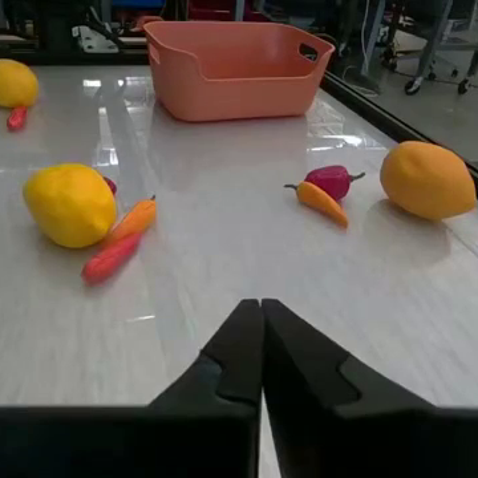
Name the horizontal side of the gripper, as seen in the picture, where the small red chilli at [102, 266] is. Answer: left
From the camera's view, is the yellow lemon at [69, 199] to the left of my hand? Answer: Yes.
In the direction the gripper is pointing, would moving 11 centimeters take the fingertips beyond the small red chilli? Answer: No.
